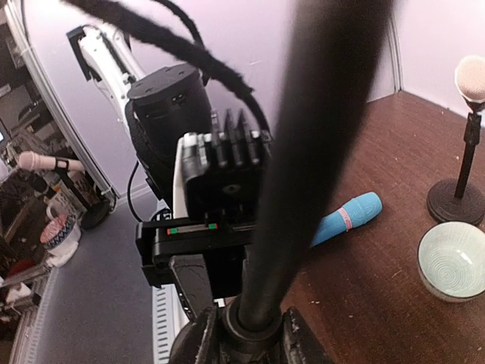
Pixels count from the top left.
Q1. Would tapping the blue microphone from the right move it closer to the middle of the image?
A1. Yes.

Q2. To move the blue microphone toward the frame edge it is already nearest, should the wrist yaw right or left?
A2. Left.

Q3. Which half of the picture (left or right) would you mask so that the white bowl at <452, 248> disappears?
A3. Right.

